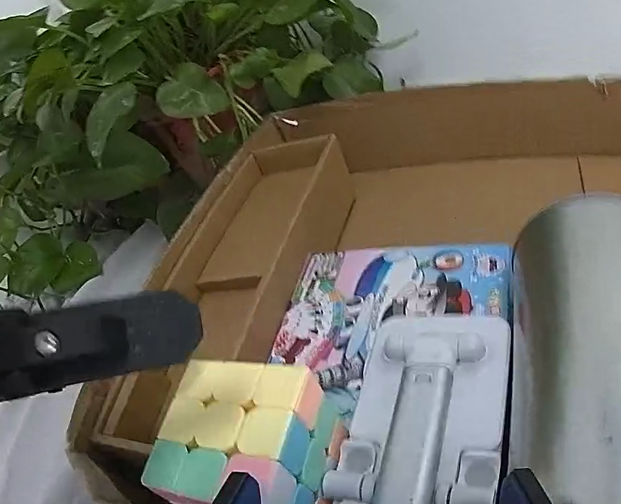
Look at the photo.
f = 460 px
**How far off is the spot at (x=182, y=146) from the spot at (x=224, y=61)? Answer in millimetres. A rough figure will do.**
Best guess: 98 mm.

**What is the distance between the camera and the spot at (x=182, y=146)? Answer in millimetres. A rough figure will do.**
It's about 441 mm away.

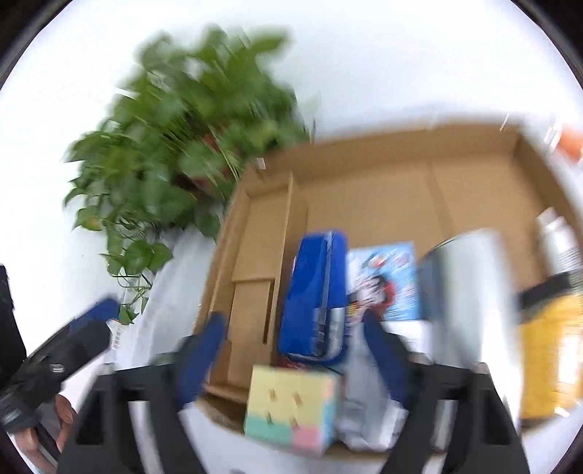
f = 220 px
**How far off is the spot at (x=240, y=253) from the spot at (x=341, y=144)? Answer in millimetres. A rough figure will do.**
Best guess: 200 mm.

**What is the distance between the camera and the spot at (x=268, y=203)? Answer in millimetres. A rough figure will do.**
It's about 293 mm away.

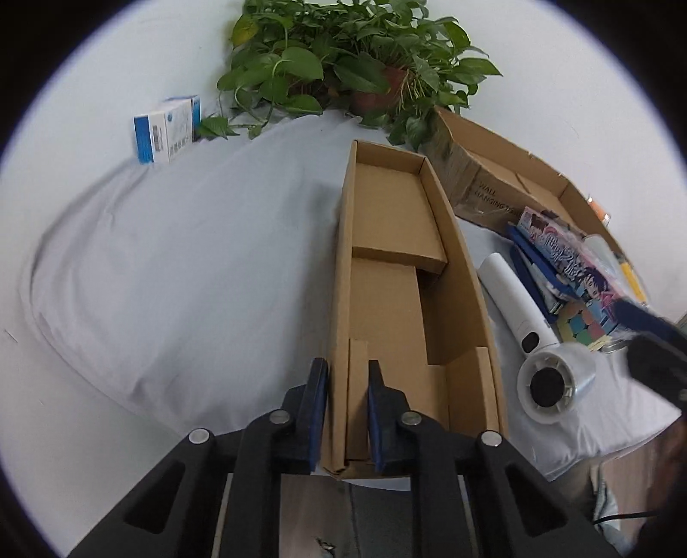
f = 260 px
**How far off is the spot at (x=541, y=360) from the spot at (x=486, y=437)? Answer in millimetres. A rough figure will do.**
Best guess: 145 mm.

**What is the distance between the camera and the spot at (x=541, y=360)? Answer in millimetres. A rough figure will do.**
It's about 157 mm away.

